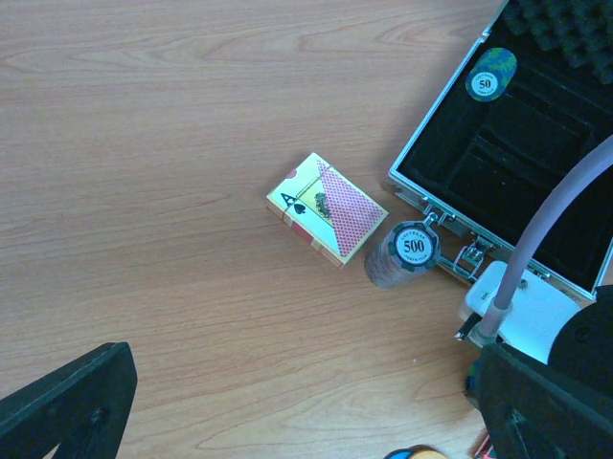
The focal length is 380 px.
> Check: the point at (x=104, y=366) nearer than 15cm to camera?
yep
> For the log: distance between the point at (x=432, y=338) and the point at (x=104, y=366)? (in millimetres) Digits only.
293
